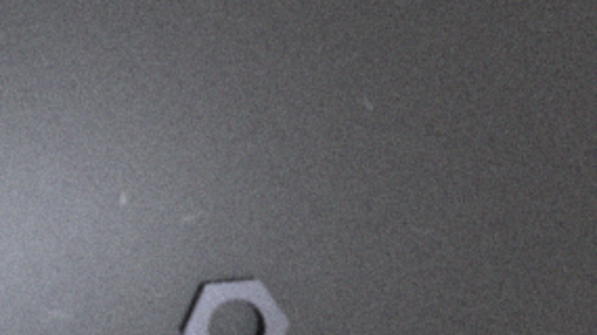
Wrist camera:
Query: Can you tell how far the spot at (112, 99) is from the camera?
Result: It's about 23.1 cm away.
Query: Quick one: depth of the spot at (229, 120)?
Result: 23.7 cm or so.
Query: How much distance separates the camera from the spot at (38, 9)?
Result: 22.8 cm.
